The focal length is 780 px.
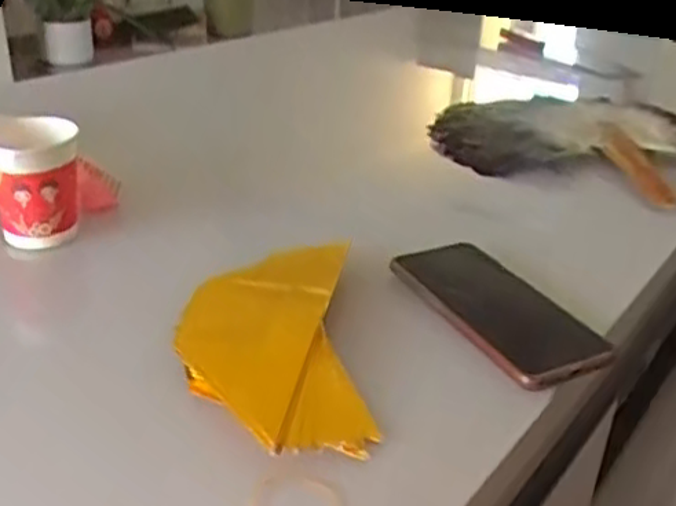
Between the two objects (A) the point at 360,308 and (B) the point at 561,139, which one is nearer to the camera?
(A) the point at 360,308

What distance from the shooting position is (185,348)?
1.497ft

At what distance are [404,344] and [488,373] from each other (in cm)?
8.0

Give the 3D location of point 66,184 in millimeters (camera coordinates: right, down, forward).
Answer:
(-200, -50, 583)

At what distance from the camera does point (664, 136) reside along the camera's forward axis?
33.45 inches

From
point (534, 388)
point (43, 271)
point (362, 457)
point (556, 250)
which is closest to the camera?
point (362, 457)

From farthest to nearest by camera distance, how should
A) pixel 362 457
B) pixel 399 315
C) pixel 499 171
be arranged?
pixel 499 171 > pixel 399 315 > pixel 362 457

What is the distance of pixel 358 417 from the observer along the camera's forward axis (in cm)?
42.9

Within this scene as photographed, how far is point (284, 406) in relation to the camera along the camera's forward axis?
0.411 metres

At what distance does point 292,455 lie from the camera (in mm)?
386

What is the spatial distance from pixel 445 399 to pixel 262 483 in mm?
174

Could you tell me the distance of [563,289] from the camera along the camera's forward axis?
38.46 inches

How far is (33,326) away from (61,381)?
4.9 centimetres

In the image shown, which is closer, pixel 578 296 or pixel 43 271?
pixel 43 271

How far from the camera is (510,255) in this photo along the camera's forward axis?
959 mm

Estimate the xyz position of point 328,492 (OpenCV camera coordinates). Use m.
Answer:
(-0.005, 0.119, 0.386)

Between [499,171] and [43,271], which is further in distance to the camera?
[499,171]

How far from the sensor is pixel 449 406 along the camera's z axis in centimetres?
50.8

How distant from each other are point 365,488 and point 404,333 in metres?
0.167

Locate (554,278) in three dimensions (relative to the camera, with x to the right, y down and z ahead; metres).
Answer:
(0.271, 0.032, 0.966)

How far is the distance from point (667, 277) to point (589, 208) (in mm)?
112

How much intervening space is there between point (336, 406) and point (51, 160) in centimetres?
28.3

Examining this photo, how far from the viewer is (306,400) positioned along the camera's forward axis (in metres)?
0.431
